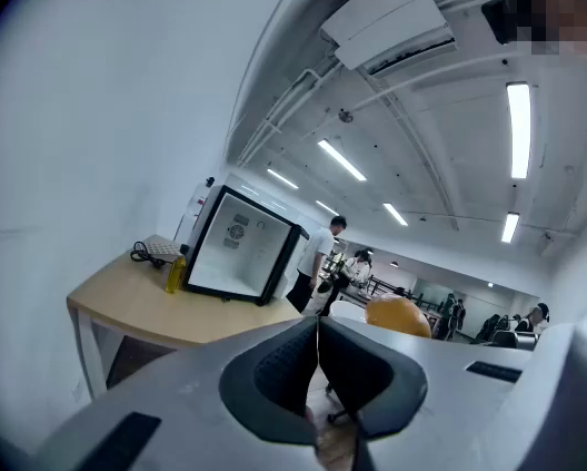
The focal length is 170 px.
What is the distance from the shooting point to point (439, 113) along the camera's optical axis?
1333mm

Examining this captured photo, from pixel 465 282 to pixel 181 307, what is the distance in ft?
19.317

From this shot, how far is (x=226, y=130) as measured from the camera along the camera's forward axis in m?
1.835

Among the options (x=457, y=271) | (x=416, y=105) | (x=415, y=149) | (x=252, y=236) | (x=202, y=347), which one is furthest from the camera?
(x=457, y=271)

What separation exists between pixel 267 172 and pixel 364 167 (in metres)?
2.722

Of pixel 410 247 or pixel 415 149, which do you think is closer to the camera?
pixel 415 149

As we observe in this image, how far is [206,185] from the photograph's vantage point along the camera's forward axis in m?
2.192

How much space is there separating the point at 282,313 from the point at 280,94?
2.946 meters

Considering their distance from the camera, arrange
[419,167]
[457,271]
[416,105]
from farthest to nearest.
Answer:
[457,271]
[419,167]
[416,105]

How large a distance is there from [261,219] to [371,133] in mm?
2676

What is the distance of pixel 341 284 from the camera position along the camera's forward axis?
2.727 metres

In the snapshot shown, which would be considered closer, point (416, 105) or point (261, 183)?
point (416, 105)

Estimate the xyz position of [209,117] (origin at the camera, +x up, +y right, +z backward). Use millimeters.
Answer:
(821, -606, -990)

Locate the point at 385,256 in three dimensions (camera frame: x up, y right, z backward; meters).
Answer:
(-0.673, 2.862, -4.778)

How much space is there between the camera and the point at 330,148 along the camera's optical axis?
2.409 m

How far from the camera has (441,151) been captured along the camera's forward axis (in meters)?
1.814

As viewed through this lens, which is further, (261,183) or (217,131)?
(261,183)

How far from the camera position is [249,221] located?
93.1 centimetres

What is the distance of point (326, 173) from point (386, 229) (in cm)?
253.4

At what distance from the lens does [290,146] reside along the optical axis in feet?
12.898

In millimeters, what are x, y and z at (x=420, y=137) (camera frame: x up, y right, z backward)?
(1440, 1811, -1826)

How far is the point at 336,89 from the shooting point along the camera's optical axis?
1.955 meters

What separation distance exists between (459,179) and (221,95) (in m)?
3.526
